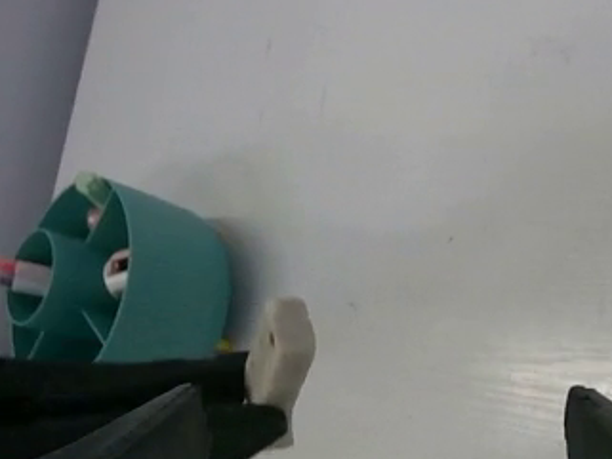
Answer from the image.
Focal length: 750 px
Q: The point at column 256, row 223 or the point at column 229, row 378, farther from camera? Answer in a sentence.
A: The point at column 256, row 223 is more distant.
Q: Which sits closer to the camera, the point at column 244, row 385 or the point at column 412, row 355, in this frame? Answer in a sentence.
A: The point at column 244, row 385 is closer.
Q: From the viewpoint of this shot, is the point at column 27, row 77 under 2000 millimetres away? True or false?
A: true
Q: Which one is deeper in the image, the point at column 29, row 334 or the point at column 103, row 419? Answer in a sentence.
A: The point at column 29, row 334 is further.
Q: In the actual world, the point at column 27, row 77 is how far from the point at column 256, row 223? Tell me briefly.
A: Roughly 402 millimetres in a straight line.
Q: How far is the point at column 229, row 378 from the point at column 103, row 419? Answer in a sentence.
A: They're about 39 millimetres apart.
